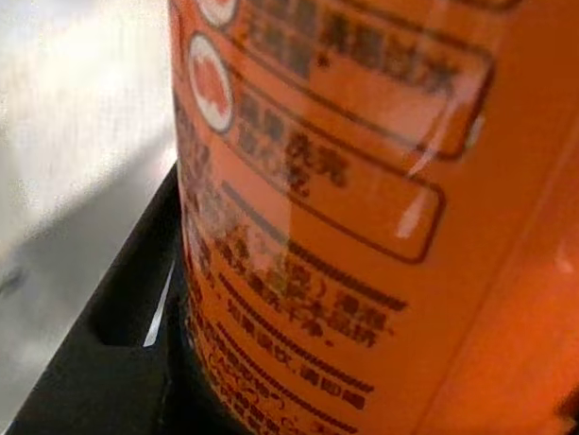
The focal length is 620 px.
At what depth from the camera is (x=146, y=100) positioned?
0.459m

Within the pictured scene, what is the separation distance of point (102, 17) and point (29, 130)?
0.102 meters

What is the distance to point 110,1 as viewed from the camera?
456 millimetres

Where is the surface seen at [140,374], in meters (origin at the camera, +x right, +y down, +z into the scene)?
(-0.018, 0.019, 0.076)

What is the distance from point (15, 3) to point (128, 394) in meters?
0.415

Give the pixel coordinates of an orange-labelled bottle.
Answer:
[432,176]

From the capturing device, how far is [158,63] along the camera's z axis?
47.4 cm

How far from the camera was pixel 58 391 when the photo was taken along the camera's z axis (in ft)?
0.240

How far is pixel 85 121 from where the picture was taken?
45.6 cm

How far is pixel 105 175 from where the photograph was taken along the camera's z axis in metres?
0.434

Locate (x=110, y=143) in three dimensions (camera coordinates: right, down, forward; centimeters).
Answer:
(-13.1, -5.4, 44.6)

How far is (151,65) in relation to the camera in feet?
1.553

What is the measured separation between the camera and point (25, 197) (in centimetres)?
43.0

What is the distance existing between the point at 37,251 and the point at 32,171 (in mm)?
60
